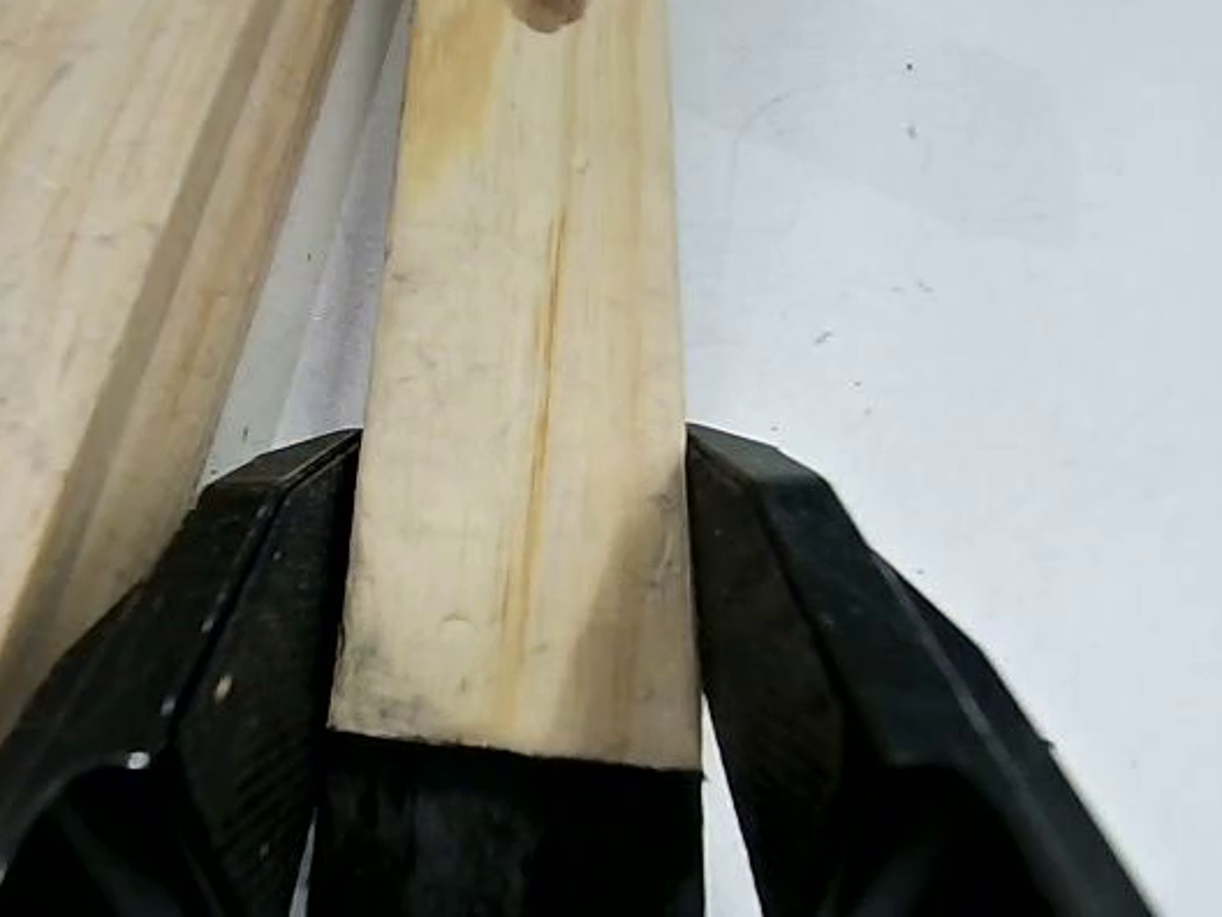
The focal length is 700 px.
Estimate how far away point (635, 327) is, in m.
0.093
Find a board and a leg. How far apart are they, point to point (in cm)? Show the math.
Board: at (47, 153), depth ≈ 8.3 cm
Leg: at (531, 313), depth ≈ 9.2 cm
Difference across the image ≈ 6.0 cm
Depth difference = 9.2 - 8.3 = 0.9 cm
Distance = √(difference across the image² + depth difference²) = √(6.0² + 0.9²) = 6.1 cm
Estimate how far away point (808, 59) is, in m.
0.137
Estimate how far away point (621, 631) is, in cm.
8.0
